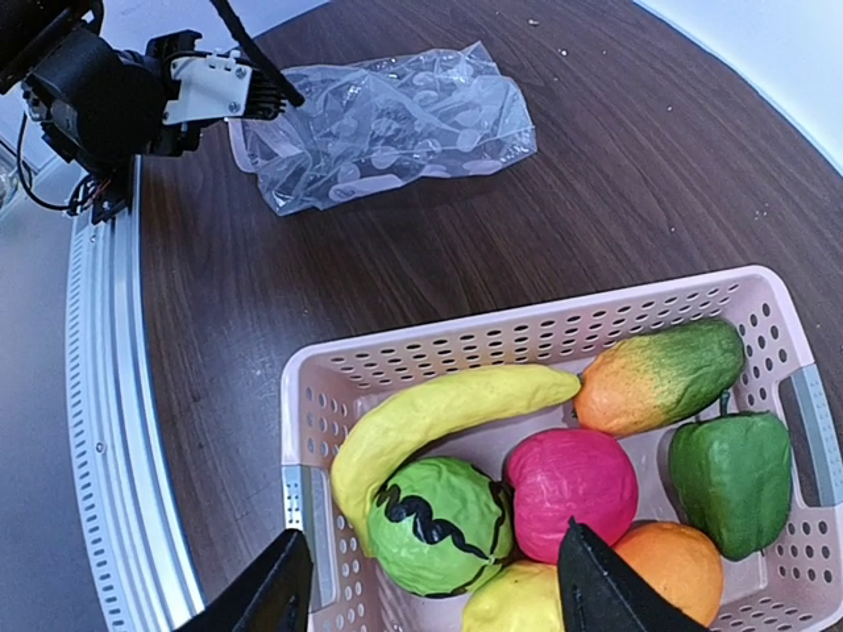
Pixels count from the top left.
Tell me if the orange-and-green fruit at 653,381 is further right than the fingers. Write 1 for yes and 0 for no.
1
What three-part shift, in the hand's frame, reaches the basket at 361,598?
4 centimeters to the left; 16 centimeters down; 8 centimeters forward
Tell me whether the jaws would still fall short of the orange-and-green fruit at 653,381 once pushed 6.6 centimeters along their axis. Write 1 for yes and 0 for no.
1
